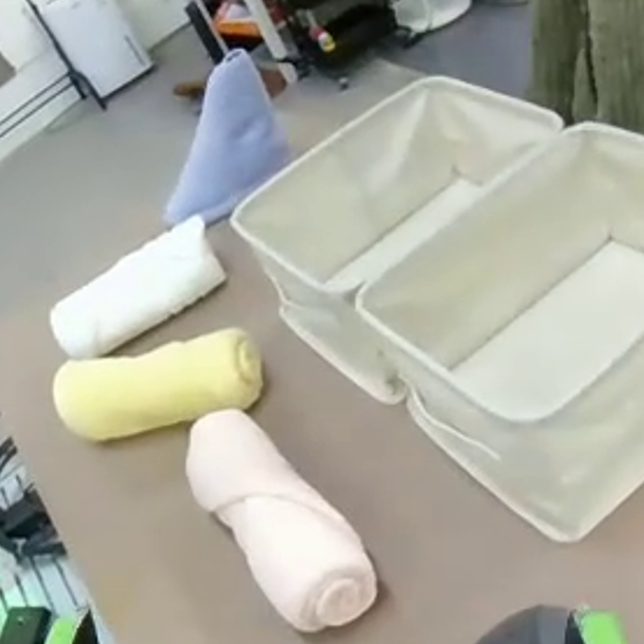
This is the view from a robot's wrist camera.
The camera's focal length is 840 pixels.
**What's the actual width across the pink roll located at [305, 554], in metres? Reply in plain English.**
The real-world width of the pink roll located at [305, 554] is close to 0.072 m.

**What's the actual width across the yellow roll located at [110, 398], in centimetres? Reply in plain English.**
The estimated width of the yellow roll located at [110, 398] is 7.4 cm.

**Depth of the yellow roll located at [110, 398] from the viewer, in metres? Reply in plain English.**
In camera coordinates, the yellow roll located at [110, 398] has a depth of 0.837 m.

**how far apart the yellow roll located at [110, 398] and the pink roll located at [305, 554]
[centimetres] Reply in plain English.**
The 3D distance between the yellow roll located at [110, 398] and the pink roll located at [305, 554] comes to 32.9 cm.

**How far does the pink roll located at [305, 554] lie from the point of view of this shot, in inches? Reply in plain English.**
From where the picture was taken, the pink roll located at [305, 554] is about 23.7 in away.

